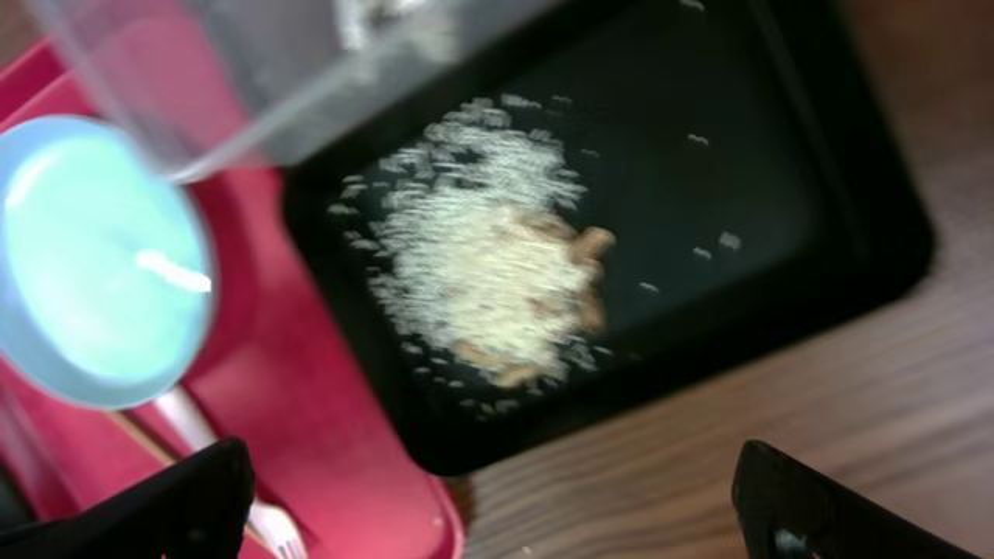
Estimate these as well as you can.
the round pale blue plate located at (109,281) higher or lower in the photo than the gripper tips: higher
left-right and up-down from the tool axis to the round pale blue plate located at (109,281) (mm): 253 to the left / 67 down
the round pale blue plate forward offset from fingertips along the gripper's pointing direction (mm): 224
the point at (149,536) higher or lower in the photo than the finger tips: lower
